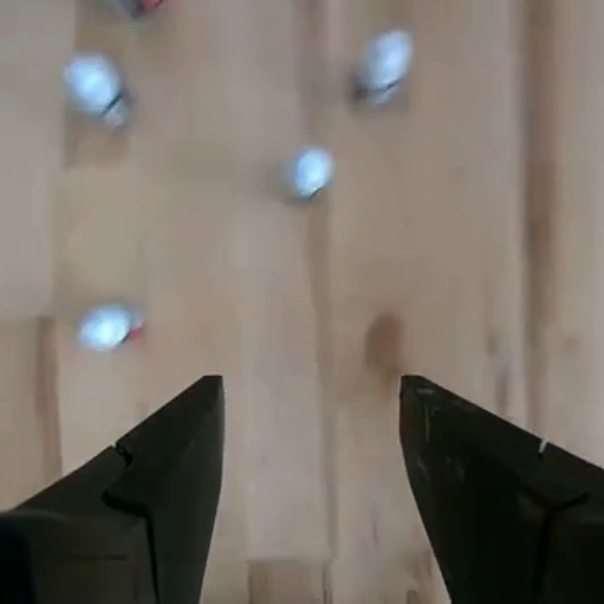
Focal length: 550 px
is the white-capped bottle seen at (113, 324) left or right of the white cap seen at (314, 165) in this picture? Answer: left
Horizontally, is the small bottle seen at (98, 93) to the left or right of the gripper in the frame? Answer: left
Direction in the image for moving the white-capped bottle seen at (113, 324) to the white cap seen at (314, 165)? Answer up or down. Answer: up
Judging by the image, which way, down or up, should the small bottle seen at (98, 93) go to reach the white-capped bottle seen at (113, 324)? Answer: down
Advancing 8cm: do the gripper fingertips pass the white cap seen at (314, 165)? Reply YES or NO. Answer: NO
